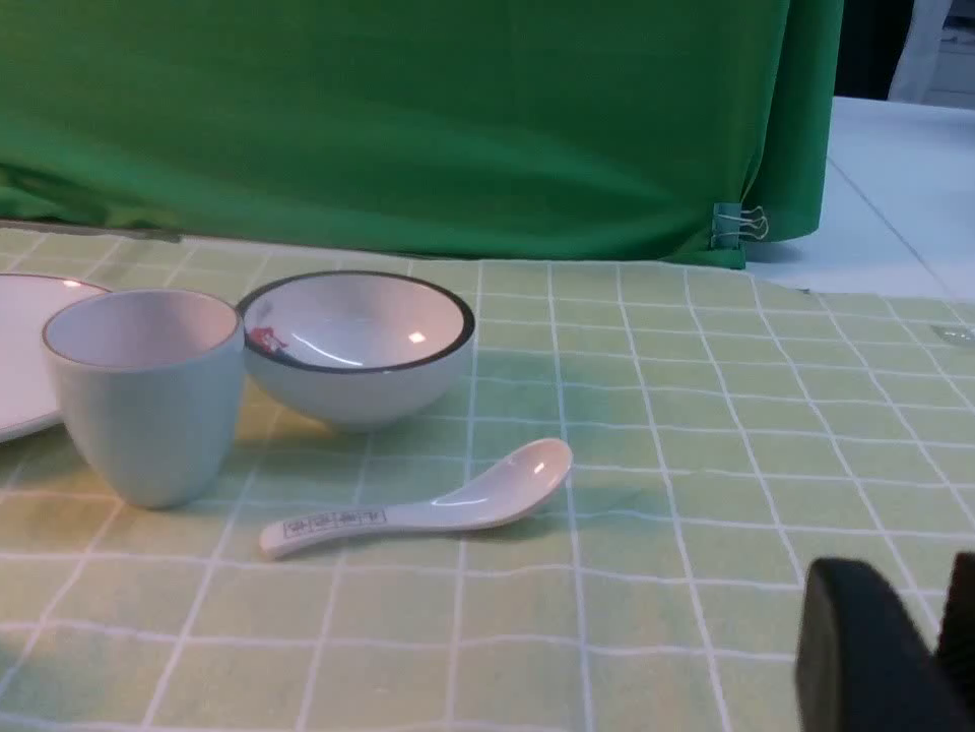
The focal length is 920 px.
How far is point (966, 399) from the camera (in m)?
0.490
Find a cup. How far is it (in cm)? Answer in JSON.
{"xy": [142, 390], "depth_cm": 32.4}
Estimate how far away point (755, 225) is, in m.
0.661
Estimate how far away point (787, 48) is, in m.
0.605
